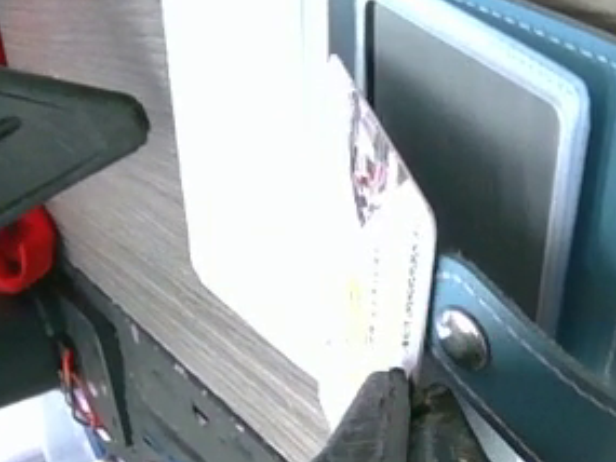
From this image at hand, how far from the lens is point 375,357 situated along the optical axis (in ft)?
0.513

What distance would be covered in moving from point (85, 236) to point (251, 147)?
0.283 m

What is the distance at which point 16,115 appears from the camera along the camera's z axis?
0.284 m

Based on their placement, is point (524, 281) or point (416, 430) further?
point (524, 281)

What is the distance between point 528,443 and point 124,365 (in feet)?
1.179

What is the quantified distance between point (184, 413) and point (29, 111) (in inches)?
6.22

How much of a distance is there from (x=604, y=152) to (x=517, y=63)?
17 millimetres

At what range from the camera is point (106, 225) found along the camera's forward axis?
0.418 meters

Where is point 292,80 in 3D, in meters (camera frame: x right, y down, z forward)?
(-0.002, -0.028, 0.177)

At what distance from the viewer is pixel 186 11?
0.205 metres

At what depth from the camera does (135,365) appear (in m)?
0.447

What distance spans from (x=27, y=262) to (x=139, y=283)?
13.5cm

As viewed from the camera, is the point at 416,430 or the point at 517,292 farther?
the point at 517,292

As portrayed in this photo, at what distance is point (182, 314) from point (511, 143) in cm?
23.6

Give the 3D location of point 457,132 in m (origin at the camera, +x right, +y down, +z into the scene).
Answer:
(0.023, -0.015, 0.142)

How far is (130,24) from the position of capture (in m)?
0.306

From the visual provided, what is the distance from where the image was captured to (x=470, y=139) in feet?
0.456

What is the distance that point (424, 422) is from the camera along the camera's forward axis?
117 mm

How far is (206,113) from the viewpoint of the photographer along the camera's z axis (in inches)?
8.37

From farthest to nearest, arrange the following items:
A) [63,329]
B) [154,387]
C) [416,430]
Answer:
[63,329] → [154,387] → [416,430]

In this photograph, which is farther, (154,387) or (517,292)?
(154,387)

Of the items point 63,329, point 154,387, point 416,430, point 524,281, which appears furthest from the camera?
point 63,329

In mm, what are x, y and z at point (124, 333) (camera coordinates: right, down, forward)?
(-83, 48, 446)
